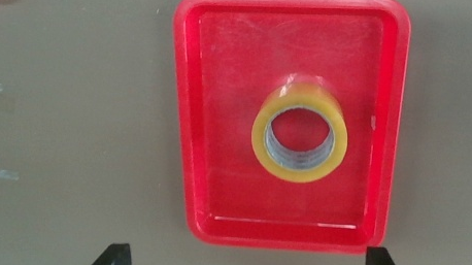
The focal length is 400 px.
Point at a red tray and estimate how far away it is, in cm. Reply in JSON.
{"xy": [242, 44], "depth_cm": 48.2}
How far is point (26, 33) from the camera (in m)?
0.502
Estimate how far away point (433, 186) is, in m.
0.521
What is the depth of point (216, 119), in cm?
51.7
